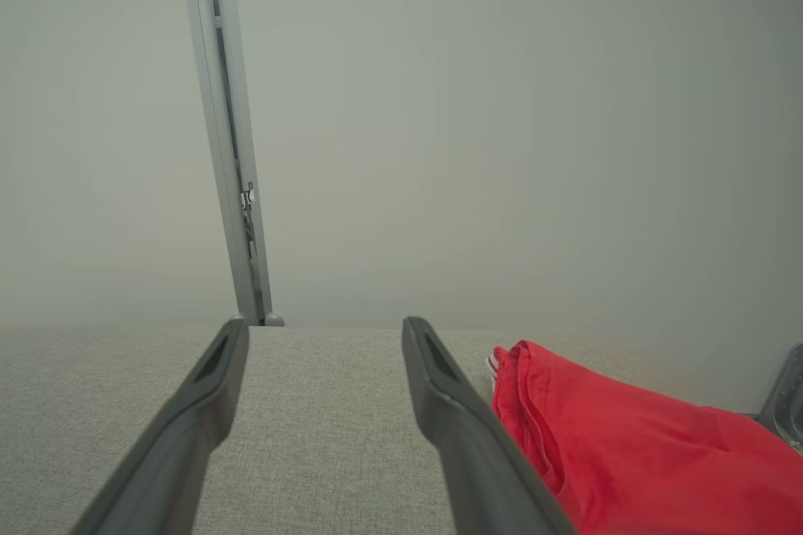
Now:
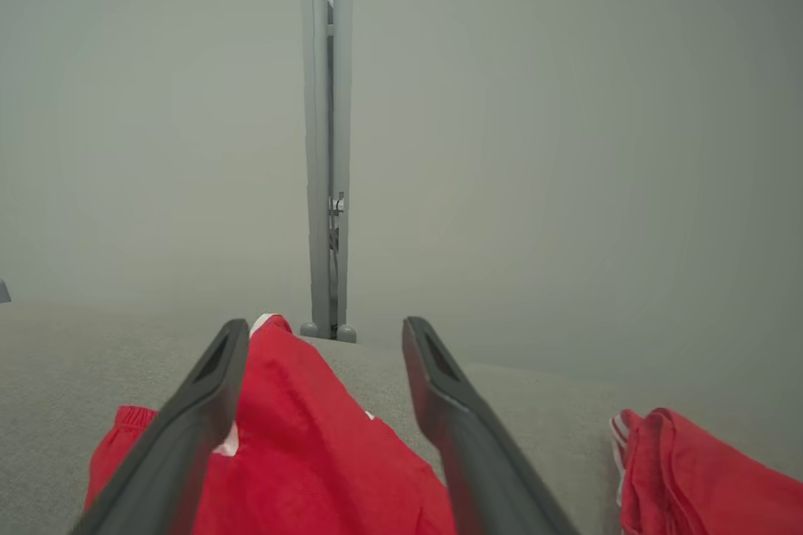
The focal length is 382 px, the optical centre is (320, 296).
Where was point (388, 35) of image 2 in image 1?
[276, 27]
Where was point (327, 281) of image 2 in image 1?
[249, 272]
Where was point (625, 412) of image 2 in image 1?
[496, 349]
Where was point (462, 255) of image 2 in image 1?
[371, 234]
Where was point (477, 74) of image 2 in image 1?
[363, 62]
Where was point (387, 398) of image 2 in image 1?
[298, 369]
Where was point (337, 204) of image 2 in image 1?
[248, 196]
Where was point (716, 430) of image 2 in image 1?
[582, 358]
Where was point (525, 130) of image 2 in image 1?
[411, 112]
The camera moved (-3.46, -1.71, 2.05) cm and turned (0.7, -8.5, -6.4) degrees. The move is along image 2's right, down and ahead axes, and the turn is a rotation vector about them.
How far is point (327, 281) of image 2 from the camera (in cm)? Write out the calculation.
Match in image 1: (249, 272)
Lens distortion: small
Without the rotation = (249, 272) rotated by (-0.7, 8.5, 6.4) degrees = (309, 273)
Parallax in x = 309 − 327 = -18 px
Pixels from centre = 309 − 320 = -11 px
Depth = (focal length × move right − pixels from centre × move ahead) / parallax = (382 × (-3.46) − (-11) × 2.05) / (-18) = (-1321.72 − (-22.55)) / (-18) = -1299.17 / (-18) = 72.2 cm
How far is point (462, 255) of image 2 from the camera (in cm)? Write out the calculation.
Match in image 1: (371, 234)
Lens distortion: small
Without the rotation = (371, 234) rotated by (-0.7, 8.5, 6.4) degrees = (437, 246)
Parallax in x = 437 − 462 = -25 px
Pixels from centre = 437 − 320 = 117 px
Depth = (focal length × move right − pixels from centre × move ahead) / parallax = (382 × (-3.46) − 117 × 2.05) / (-25) = (-1321.72 − 239.85) / (-25) = -1561.57 / (-25) = 62.5 cm
